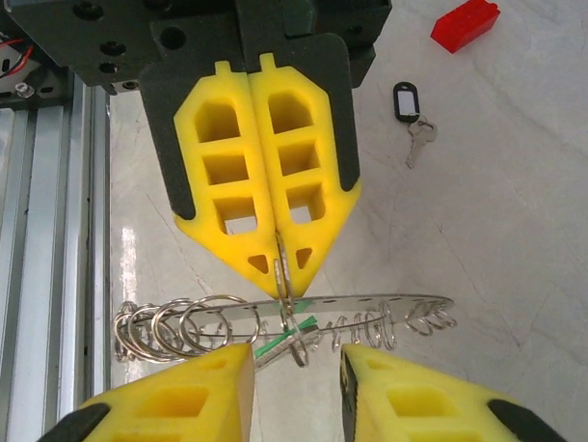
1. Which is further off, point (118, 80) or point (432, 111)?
Point (432, 111).
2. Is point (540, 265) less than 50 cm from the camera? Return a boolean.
True
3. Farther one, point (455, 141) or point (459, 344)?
Point (455, 141).
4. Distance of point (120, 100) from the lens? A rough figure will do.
Approximately 34 cm.
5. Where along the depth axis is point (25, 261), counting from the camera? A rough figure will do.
Approximately 28 cm.
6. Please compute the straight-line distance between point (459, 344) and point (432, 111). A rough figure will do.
Approximately 21 cm.
